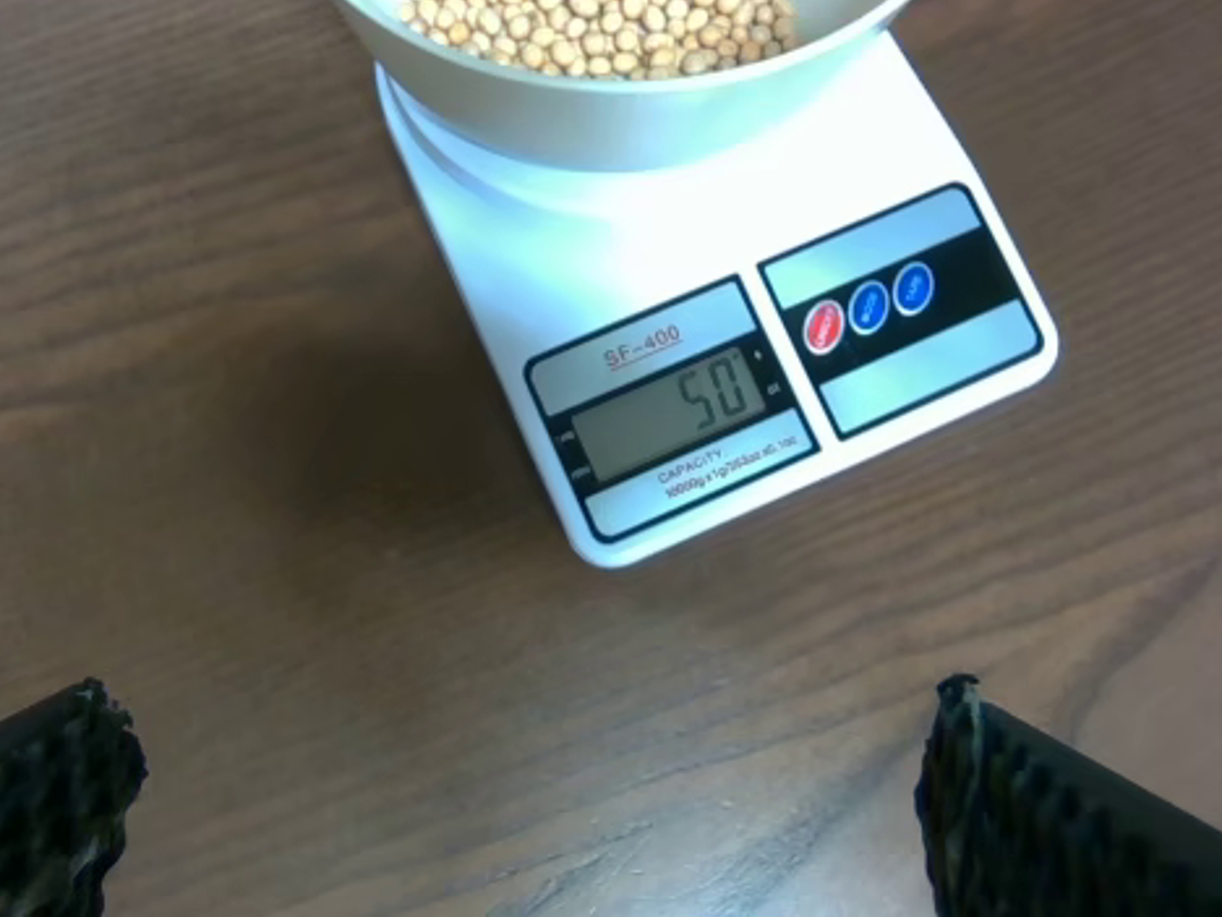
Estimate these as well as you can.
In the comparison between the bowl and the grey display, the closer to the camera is the bowl.
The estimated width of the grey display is 1.9 cm.
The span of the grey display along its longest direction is 5.0 cm.
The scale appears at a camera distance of 23.8 cm.
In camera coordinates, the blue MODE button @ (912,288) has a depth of 24.0 cm.
